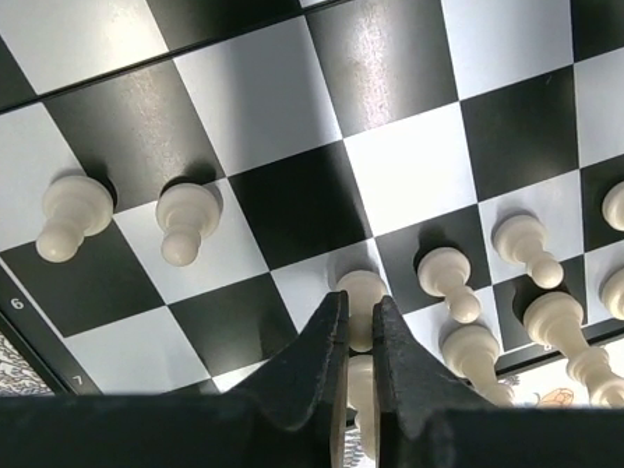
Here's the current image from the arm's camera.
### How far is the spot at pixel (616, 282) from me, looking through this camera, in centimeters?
roughly 17.1cm

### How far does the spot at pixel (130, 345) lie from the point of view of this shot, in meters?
roughly 0.169m

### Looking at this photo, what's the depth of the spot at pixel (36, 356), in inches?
roughly 6.6in

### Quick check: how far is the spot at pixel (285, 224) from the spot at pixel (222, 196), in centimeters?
roughly 1.9cm

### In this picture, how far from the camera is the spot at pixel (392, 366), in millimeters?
roughly 92mm

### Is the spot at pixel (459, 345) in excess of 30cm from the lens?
no

